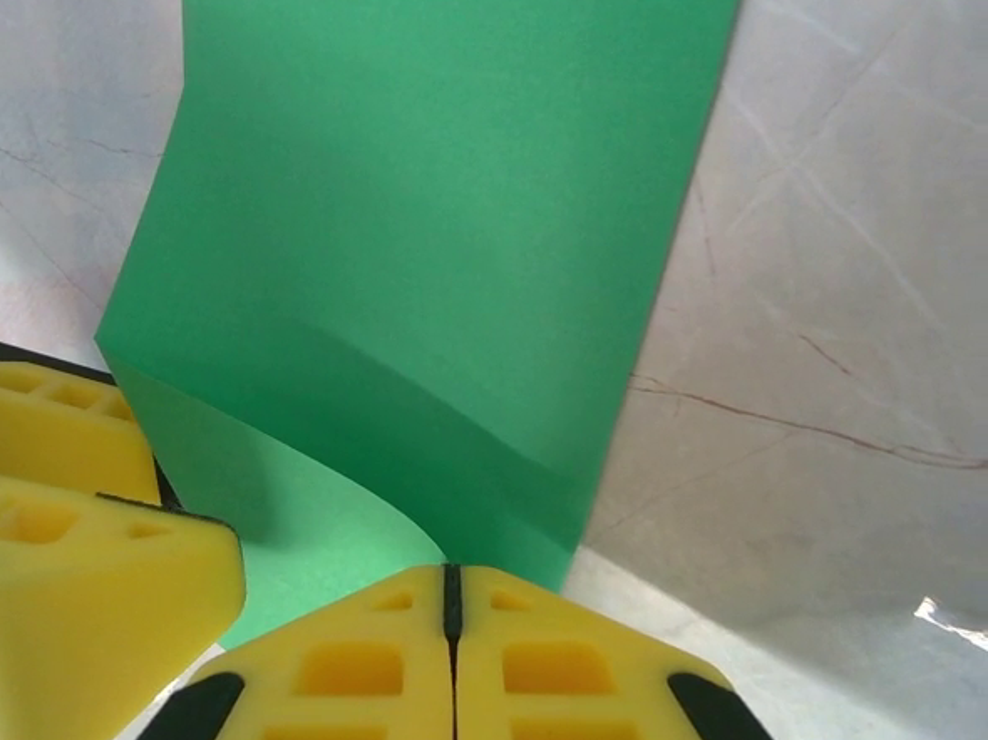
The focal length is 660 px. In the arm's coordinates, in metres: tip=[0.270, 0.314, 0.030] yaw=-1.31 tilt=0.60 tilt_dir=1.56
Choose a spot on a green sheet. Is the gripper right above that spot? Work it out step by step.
Green sheet: at (394, 265)
Going straight down, the gripper lands at: (514, 543)
Error right in the image: about -0.023 m
Error up in the image: about 0.043 m
Image right, in the arm's axes = (cos(yaw), sin(yaw)) = (cos(-1.31), sin(-1.31)) = (0.258, -0.966)
Image up, in the arm's axes = (-sin(yaw), cos(yaw)) = (0.966, 0.258)
Move = error right * image right + error up * image up = -0.023 * (0.258, -0.966) + 0.043 * (0.966, 0.258) = (0.036, 0.033) m
Goal = tip + move = (0.270, 0.314) + (0.036, 0.033) = (0.306, 0.347) m
Distance to move = sqrt(0.036^2 + 0.033^2) = 0.049 m
Lined up (within 0.02 m)? 0.049 >= 0.02, so no
